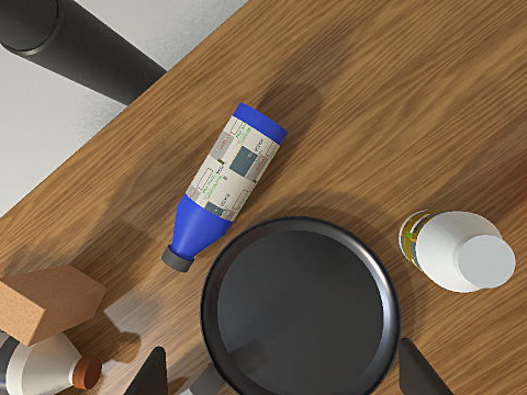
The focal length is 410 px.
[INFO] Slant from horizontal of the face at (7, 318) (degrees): 0 deg
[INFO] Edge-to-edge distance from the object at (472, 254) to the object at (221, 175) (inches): 5.4 inches
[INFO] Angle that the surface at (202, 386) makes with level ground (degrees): 90 deg
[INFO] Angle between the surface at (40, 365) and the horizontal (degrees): 39 deg
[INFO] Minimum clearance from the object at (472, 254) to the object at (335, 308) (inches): 0.8 inches
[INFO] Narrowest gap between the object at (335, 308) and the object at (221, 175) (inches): 0.3 inches
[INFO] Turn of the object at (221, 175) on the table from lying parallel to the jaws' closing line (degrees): 55 deg
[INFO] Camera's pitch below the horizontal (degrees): 79 deg
